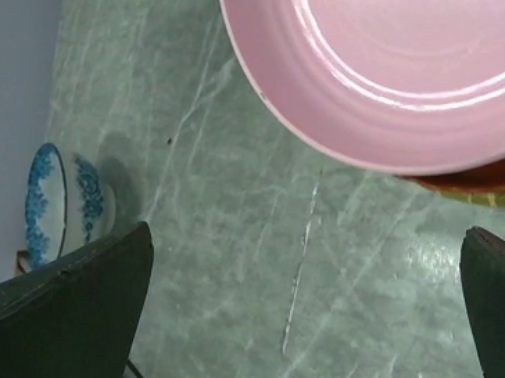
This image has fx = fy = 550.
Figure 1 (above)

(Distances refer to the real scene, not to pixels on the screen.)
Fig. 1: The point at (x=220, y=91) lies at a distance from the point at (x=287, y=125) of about 17 cm.
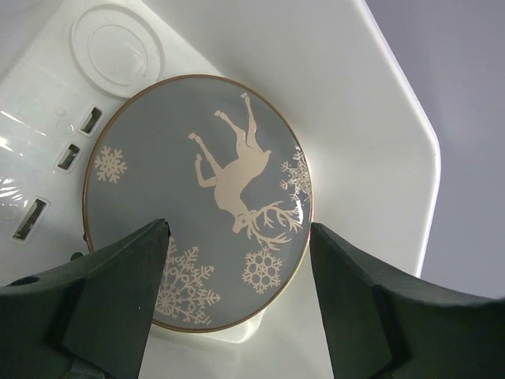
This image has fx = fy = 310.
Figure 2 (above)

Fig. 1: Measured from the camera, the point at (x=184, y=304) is 42 cm away.
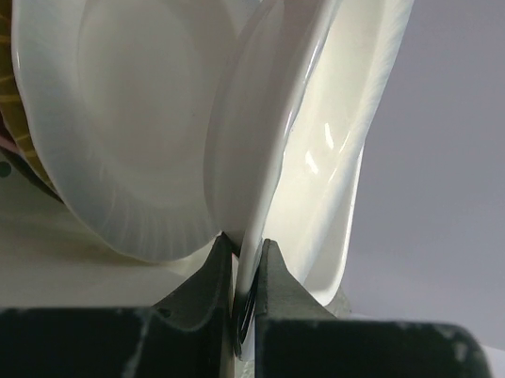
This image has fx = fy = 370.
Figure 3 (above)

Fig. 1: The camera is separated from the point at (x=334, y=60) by 23 cm.
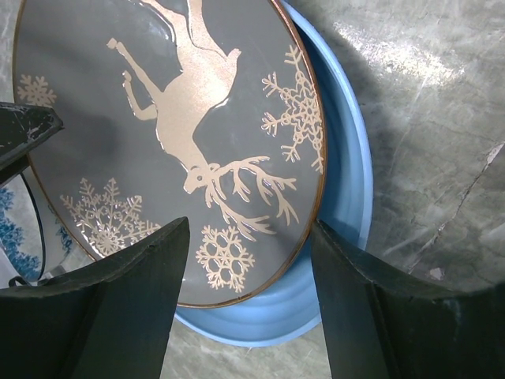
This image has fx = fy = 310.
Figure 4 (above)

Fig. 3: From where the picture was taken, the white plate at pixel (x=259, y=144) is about 11 cm away.
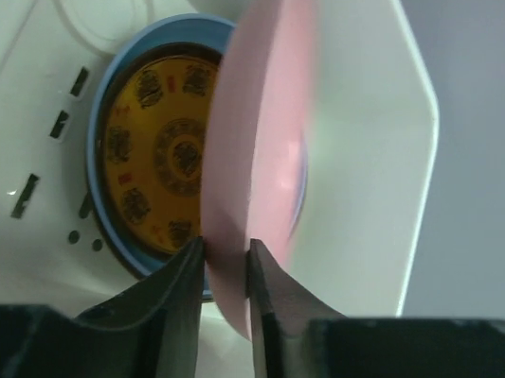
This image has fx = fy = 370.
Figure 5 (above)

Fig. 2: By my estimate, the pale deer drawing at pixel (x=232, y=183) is 29 cm from the camera.
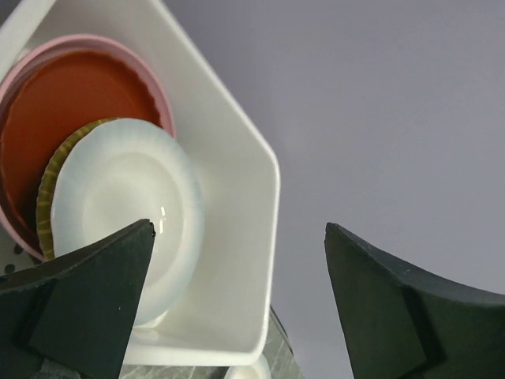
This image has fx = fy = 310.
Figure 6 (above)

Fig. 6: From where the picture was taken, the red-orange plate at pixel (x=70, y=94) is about 25 cm away.
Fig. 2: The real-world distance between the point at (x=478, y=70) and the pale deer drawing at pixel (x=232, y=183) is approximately 23 cm.
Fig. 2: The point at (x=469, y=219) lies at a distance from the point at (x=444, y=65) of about 20 cm.
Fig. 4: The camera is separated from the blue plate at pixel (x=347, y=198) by 14 cm.
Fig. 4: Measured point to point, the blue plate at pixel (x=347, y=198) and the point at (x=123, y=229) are 16 cm apart.
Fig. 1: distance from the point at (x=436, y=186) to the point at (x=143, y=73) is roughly 35 cm
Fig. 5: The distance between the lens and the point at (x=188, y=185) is 27 cm.
